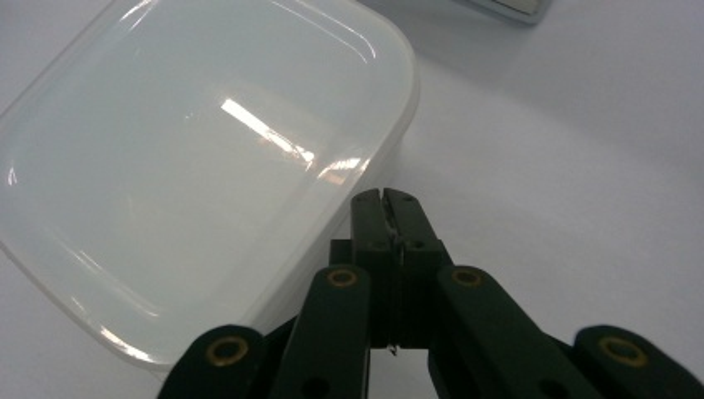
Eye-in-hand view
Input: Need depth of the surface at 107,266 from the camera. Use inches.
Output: 6.4 in.
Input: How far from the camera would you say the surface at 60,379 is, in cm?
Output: 15.9 cm.
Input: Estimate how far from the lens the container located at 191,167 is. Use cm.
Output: 17.4 cm.
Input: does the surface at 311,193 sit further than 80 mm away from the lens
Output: Yes.
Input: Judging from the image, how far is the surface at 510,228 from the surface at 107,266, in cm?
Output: 18.1 cm.
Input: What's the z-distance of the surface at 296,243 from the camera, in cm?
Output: 16.0 cm.
